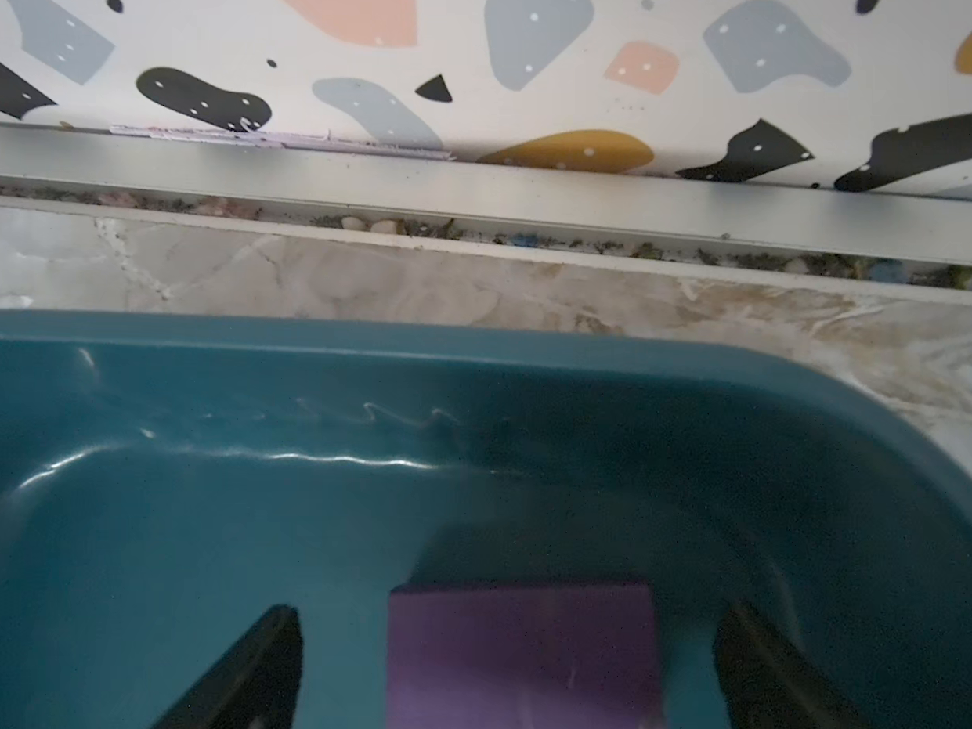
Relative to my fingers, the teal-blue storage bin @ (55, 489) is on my left.
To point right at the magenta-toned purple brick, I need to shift 0.1 cm to the left and 2.7 cm down.
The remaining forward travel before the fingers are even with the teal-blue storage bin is 5.1 cm.
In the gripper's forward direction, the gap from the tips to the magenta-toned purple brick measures 1.2 cm.
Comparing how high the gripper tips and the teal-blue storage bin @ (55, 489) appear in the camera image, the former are lower.
